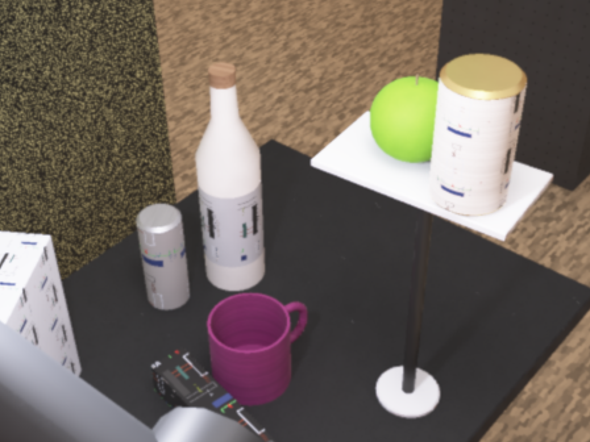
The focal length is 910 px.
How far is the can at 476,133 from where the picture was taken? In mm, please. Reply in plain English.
From the lens, the can at 476,133 is about 718 millimetres away.
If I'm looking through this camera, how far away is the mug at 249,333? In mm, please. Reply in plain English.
The camera sees the mug at 249,333 at a depth of 1070 millimetres.
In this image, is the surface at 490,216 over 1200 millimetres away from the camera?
no
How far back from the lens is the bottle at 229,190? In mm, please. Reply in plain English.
In camera coordinates, the bottle at 229,190 has a depth of 1055 millimetres.
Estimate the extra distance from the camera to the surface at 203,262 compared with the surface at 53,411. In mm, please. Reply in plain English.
From the viewpoint, the surface at 203,262 is farther than the surface at 53,411 by approximately 822 millimetres.
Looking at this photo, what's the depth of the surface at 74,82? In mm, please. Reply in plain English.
The surface at 74,82 lies at roughly 1396 millimetres from the camera.
